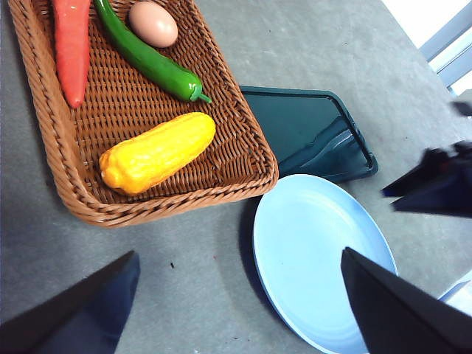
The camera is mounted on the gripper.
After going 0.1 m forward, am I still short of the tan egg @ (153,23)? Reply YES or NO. YES
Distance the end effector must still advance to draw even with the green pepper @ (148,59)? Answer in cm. 27.7 cm
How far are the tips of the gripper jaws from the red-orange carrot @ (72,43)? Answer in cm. 28.8 cm
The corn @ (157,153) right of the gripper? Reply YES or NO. NO
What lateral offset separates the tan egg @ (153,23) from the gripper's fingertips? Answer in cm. 10.1 cm to the left
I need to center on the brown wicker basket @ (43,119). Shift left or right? Left
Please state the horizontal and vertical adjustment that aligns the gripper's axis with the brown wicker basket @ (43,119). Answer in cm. 14.1 cm to the left, 2.6 cm up
